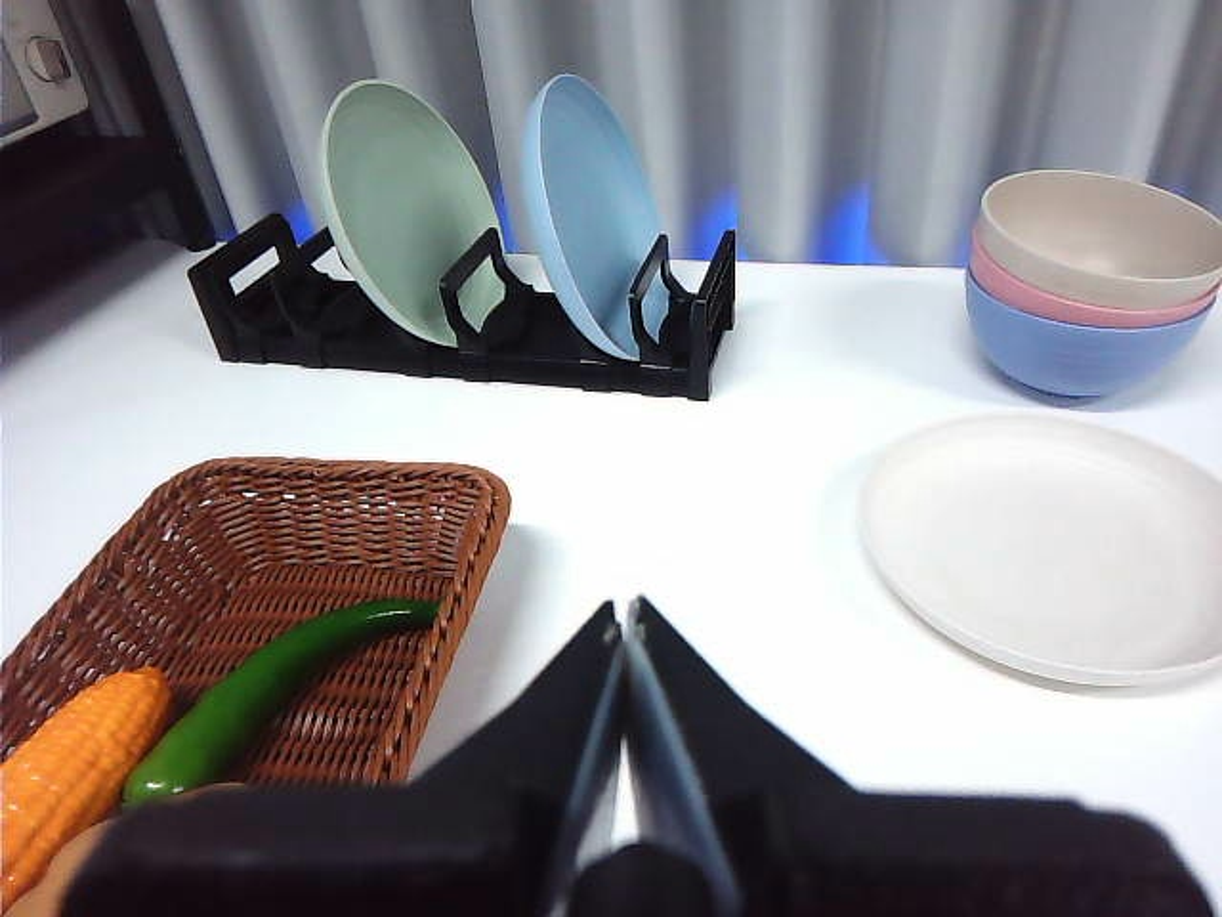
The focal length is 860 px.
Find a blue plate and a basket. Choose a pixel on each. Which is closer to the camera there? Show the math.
Blue plate: at (594, 201), depth ≈ 62.6 cm
Basket: at (212, 554), depth ≈ 46.5 cm
Comparison: 46.5 < 62.6
Closer: basket
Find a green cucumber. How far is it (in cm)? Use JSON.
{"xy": [270, 690], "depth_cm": 38.1}
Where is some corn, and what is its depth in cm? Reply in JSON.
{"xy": [67, 774], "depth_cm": 32.7}
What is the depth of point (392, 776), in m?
0.314
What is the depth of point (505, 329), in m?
0.673
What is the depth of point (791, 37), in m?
0.656
